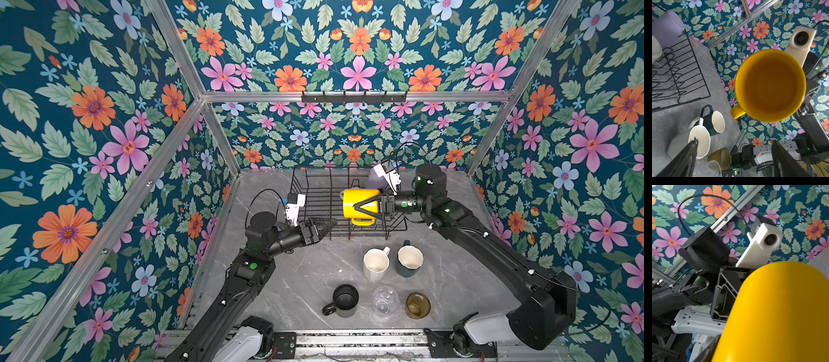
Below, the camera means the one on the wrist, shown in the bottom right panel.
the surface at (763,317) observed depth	6.9 cm.
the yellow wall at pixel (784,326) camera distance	6.2 cm.
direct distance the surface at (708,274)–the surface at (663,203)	47.0 cm.
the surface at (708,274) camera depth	33.7 cm.
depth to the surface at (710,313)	22.6 cm.
